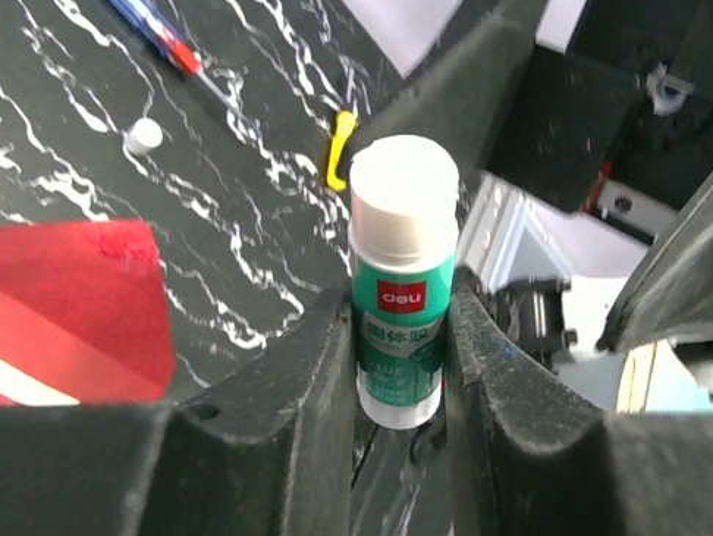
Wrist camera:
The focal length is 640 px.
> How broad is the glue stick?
Around 1.8 centimeters
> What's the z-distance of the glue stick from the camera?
Around 10.1 centimeters
